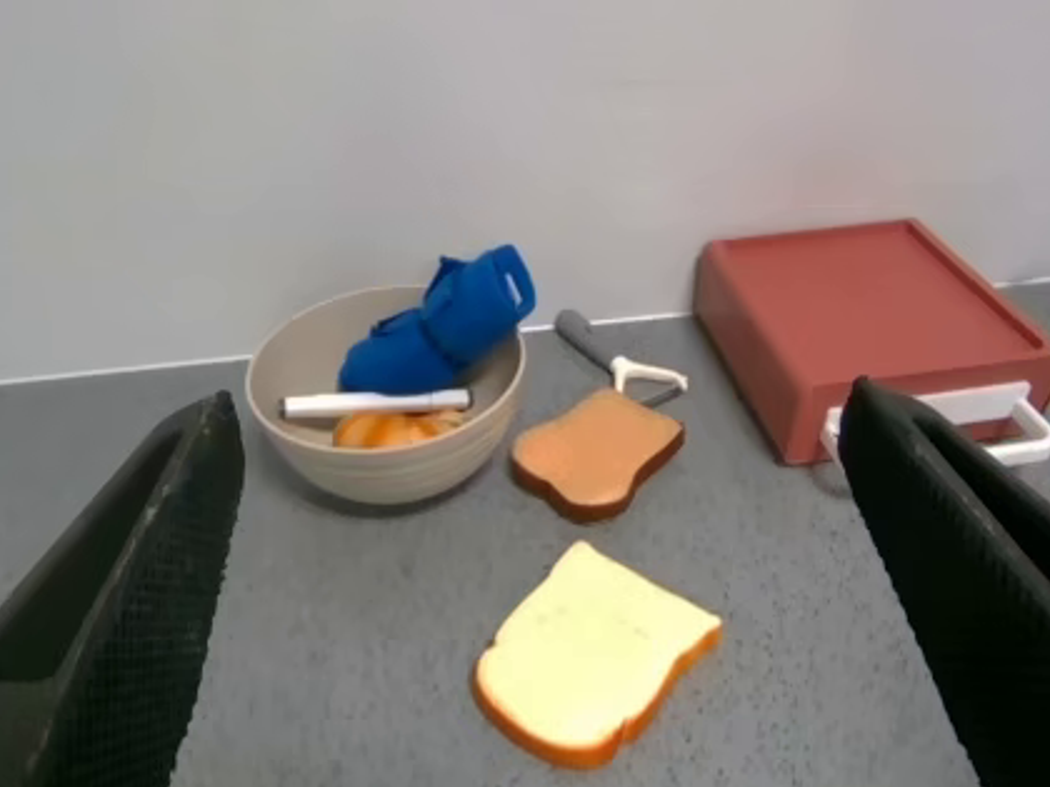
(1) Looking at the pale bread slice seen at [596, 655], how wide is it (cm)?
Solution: The pale bread slice seen at [596, 655]: about 10.3 cm.
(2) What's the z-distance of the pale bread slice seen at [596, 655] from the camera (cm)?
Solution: Around 38.6 cm.
